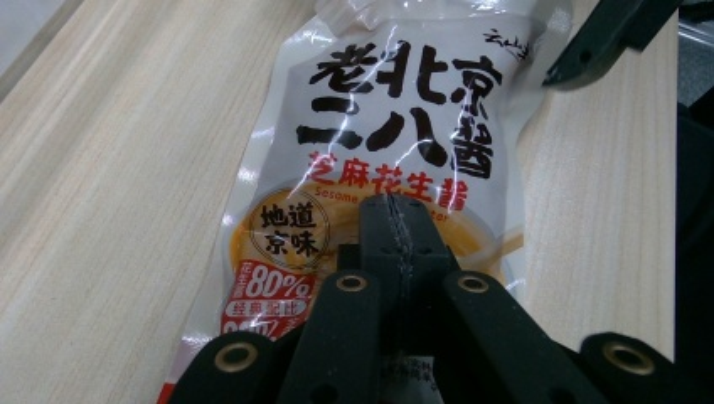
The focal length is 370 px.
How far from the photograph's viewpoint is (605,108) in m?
0.138

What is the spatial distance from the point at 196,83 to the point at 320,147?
56 millimetres

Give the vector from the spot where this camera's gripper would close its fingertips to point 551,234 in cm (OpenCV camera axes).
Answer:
(5.4, 0.3, 0.6)

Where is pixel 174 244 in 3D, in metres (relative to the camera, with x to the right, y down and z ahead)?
(-0.054, 0.013, 0.108)

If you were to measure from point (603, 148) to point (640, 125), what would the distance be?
20mm

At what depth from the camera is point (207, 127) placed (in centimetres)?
12.1

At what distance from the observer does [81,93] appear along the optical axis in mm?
121

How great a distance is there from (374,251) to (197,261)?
0.199 ft

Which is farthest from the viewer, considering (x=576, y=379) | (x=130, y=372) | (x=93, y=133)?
(x=93, y=133)

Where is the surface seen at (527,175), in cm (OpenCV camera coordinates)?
(5.9, -0.9, 12.6)

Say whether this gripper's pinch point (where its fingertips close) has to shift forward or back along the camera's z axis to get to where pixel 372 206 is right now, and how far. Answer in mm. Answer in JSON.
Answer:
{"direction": "back", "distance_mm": 26}

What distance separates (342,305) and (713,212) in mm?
237

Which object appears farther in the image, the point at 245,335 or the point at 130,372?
the point at 130,372

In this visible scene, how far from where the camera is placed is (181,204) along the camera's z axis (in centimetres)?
11.2

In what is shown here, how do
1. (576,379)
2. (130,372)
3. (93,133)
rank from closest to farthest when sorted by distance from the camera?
1. (576,379)
2. (130,372)
3. (93,133)

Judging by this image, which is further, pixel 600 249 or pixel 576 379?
pixel 600 249

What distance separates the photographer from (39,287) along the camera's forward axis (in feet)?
0.331

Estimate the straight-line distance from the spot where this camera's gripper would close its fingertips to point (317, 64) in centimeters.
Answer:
5.6

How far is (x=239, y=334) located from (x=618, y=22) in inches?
4.54

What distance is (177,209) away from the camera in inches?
4.38

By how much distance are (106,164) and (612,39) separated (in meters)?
0.149

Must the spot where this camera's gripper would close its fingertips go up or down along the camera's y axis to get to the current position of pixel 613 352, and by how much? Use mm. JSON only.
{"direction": "down", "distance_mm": 16}

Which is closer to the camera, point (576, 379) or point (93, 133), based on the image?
point (576, 379)

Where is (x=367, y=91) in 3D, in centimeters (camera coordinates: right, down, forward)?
(0.3, -3.2, 10.6)

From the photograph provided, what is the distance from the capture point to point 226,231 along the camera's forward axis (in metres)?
0.110

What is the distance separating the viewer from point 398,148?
10.2 cm

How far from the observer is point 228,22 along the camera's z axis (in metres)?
0.136
